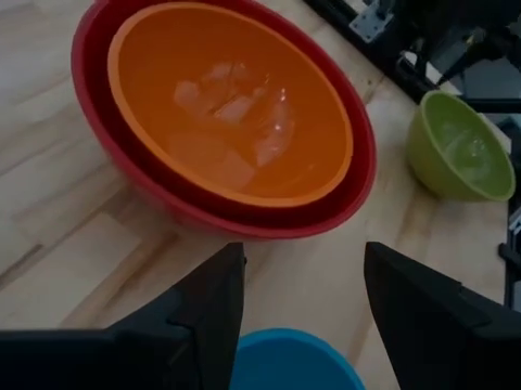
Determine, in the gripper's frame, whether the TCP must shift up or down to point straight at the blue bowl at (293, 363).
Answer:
Down.
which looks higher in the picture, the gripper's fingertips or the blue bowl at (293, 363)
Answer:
The gripper's fingertips.
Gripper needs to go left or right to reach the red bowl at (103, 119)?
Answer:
Left.
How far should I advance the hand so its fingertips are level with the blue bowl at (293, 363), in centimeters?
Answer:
~12 cm.
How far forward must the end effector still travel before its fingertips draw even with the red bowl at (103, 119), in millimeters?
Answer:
~138 mm.
